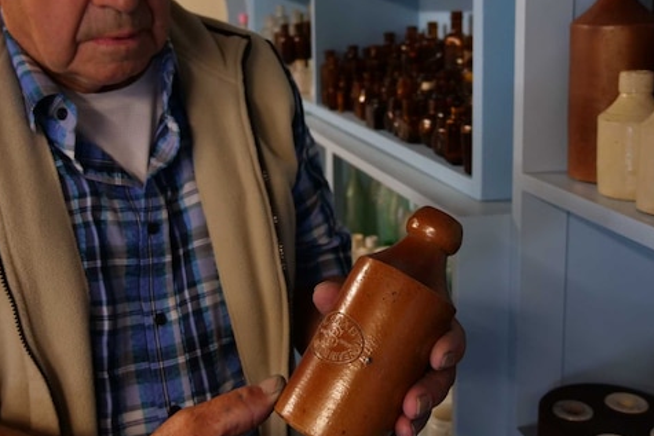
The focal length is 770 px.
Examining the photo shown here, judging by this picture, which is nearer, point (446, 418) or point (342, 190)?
point (446, 418)

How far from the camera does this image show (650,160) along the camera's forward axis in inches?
31.6

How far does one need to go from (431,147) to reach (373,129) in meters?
0.31

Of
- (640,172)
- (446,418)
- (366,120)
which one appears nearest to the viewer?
(640,172)

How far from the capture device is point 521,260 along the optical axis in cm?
108

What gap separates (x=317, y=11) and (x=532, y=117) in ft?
3.58

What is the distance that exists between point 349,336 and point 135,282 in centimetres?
34

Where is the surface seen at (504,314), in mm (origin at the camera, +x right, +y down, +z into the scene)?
(254, 137, 1115)

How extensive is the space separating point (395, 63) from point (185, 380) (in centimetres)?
100

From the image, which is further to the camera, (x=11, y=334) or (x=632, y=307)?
(x=632, y=307)

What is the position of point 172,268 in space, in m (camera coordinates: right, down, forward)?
(-0.19, 0.06, 0.97)

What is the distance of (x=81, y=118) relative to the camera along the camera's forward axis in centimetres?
96

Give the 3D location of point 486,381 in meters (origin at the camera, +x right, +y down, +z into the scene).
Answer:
(0.24, 0.24, 1.16)

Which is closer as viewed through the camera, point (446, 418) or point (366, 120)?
point (446, 418)

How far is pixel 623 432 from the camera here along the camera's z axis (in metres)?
1.00

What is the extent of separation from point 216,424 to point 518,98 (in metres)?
0.58

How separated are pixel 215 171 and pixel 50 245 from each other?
0.74ft

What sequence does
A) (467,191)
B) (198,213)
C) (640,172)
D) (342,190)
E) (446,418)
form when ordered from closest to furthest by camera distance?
(640,172) → (198,213) → (467,191) → (446,418) → (342,190)

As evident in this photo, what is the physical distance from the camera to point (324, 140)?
190cm

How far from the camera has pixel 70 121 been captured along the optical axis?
91cm

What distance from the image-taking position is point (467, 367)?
3.81 feet

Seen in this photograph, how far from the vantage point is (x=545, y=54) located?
101cm

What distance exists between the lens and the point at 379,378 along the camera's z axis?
73 centimetres
